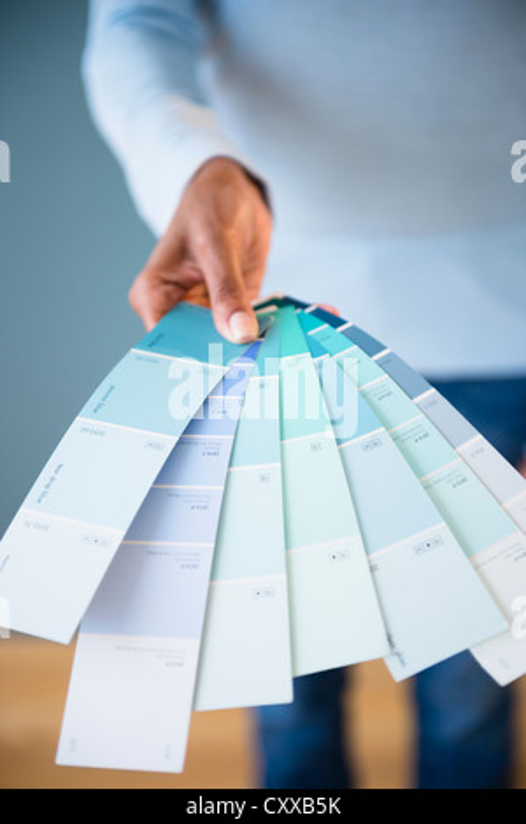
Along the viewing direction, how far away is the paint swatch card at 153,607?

38.6 centimetres

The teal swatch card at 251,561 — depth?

39.9 centimetres

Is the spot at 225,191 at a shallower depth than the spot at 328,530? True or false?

False

